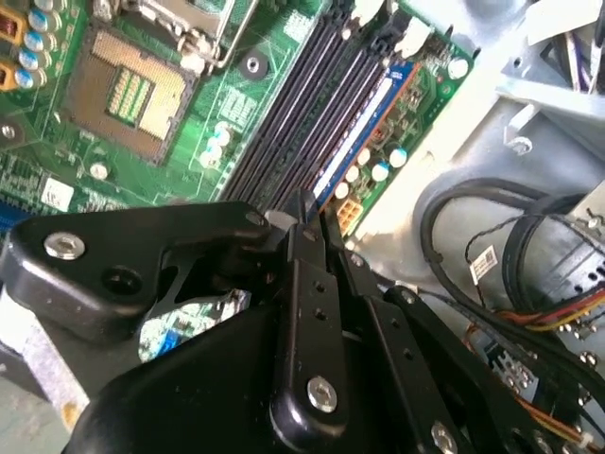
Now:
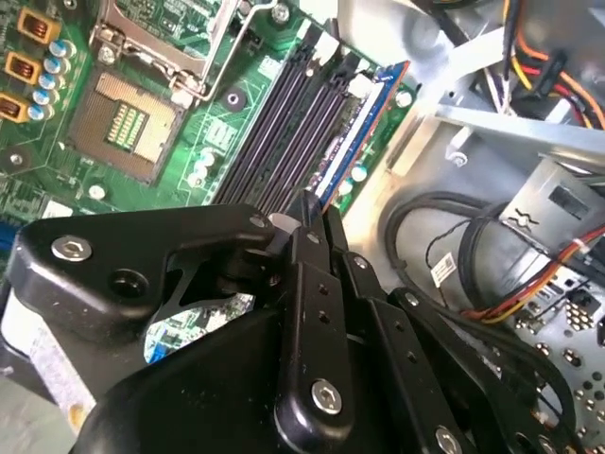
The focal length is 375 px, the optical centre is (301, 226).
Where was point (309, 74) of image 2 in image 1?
[346, 36]
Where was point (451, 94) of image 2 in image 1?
[516, 62]
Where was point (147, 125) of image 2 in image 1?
[153, 95]
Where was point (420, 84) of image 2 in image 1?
[478, 49]
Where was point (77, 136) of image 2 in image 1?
[73, 107]
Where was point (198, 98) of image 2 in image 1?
[212, 64]
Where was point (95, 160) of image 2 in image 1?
[96, 135]
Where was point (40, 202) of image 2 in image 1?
[38, 180]
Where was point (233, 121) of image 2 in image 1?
[252, 92]
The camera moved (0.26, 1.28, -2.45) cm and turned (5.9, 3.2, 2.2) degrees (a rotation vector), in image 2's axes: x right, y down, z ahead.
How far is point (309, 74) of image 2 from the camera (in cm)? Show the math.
Same point in image 1: (346, 36)
Lens distortion: small
Corrected for the turn = (346, 36) rotated by (-5.9, -3.2, -2.2) degrees = (317, 82)
Disparity in x = 317 - 309 = 8 px, too small to triangulate
Depth by eye ≈ 17.6 cm
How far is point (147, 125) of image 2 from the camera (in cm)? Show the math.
Same point in image 1: (153, 95)
Lens distortion: small
Corrected for the turn = (153, 95) rotated by (-5.9, -3.2, -2.2) degrees = (129, 140)
Disparity in x = 129 - 147 = -18 px
Pixels from centre = 129 - 301 = -172 px
Depth = (focal length * move right - pixels from centre * move ahead) / disparity = (375 * 0.26 - (-172) * (-2.45)) / (-18) = (97.5 - 421.4) / (-18) = -323.9 / (-18) = 18.0 cm
